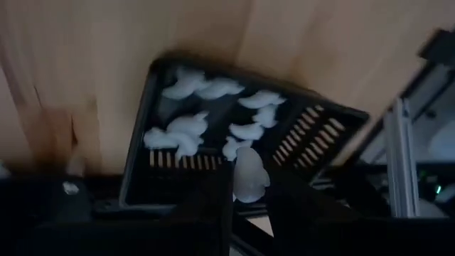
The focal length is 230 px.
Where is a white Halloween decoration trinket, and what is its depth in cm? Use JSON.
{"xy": [252, 180], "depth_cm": 9.8}
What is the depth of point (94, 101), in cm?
15.5
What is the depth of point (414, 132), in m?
0.305
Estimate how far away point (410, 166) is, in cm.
24.4
